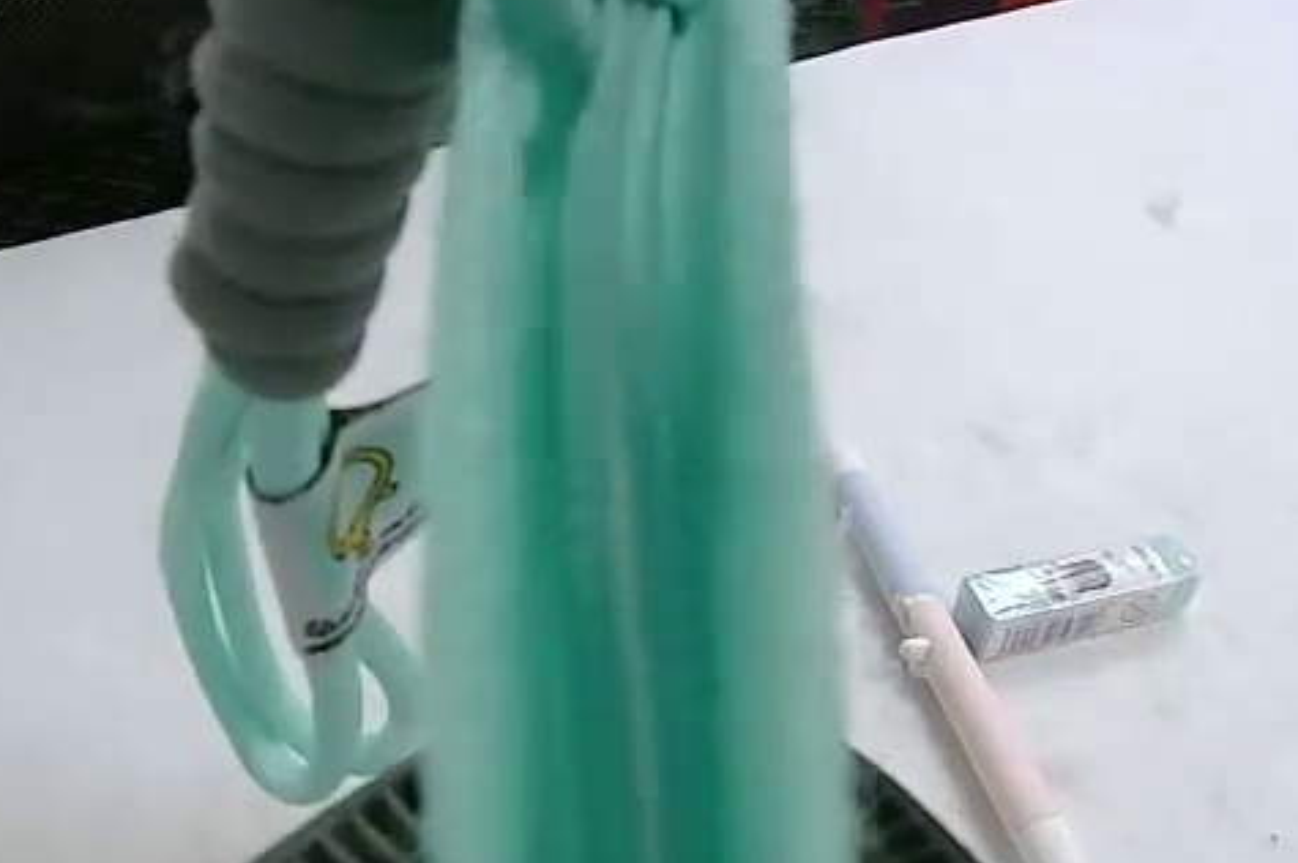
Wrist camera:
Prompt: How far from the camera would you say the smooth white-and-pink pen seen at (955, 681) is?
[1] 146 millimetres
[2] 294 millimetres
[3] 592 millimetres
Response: [2] 294 millimetres

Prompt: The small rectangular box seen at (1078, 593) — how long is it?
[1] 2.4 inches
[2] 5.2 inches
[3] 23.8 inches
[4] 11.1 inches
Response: [1] 2.4 inches

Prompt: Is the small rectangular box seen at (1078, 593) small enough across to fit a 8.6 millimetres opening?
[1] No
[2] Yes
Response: [1] No

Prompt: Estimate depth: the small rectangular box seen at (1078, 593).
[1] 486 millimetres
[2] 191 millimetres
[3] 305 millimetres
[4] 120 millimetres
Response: [3] 305 millimetres

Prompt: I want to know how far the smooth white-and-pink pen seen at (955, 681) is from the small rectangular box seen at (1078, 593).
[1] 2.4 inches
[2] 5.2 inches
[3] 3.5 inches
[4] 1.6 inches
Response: [4] 1.6 inches

